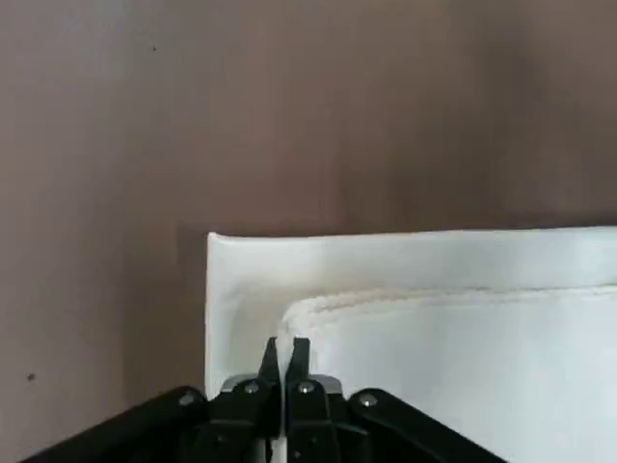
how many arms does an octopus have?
eight arms
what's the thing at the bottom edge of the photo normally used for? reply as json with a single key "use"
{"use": "gripping and picking up objects"}
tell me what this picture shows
a black gripper is at the edge of a folded white cloth lying on a plain brown surface.
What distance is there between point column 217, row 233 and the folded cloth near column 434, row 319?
5.0 in
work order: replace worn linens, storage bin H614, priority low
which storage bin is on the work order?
the storage bin is H614.
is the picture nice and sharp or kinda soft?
it's kinda soft, without much fine detail.
